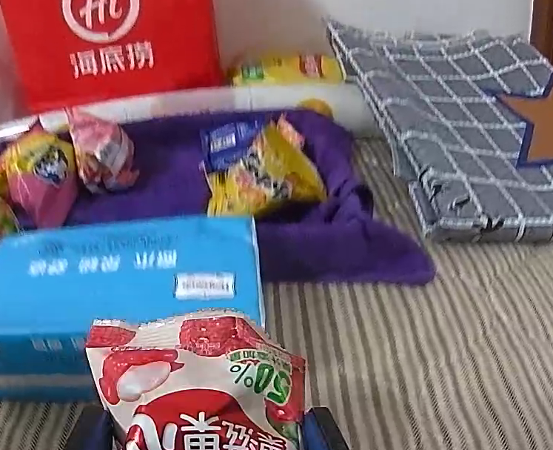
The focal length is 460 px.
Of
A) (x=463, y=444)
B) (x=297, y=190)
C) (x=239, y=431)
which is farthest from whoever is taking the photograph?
(x=297, y=190)

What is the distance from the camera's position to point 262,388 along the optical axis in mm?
106

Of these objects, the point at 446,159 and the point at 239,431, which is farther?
the point at 446,159

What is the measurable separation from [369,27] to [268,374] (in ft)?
1.845

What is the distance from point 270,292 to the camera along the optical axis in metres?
0.279

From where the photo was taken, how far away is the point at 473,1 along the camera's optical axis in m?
0.542

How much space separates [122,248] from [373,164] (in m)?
0.278

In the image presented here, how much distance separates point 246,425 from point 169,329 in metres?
0.037

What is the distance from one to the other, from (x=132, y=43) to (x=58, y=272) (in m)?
0.326

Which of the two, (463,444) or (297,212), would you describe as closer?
(463,444)

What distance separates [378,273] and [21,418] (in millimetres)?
229

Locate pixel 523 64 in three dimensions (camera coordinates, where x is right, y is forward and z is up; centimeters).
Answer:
(29.3, 45.9, 19.7)

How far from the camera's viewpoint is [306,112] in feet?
1.406

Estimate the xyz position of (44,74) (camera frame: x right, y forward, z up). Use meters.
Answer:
(-0.253, 0.453, 0.182)

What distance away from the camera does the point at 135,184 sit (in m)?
0.386

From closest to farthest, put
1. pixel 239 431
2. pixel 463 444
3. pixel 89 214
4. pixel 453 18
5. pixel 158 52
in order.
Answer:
pixel 239 431 < pixel 463 444 < pixel 89 214 < pixel 158 52 < pixel 453 18

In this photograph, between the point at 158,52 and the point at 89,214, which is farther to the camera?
the point at 158,52

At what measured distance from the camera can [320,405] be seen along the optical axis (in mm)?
213

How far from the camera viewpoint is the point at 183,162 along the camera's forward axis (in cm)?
41.6

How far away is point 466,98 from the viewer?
1.437 ft

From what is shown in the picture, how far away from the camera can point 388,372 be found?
0.230m

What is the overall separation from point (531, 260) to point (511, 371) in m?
0.117

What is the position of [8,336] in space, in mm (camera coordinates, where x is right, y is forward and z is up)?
(-121, 176, -48)
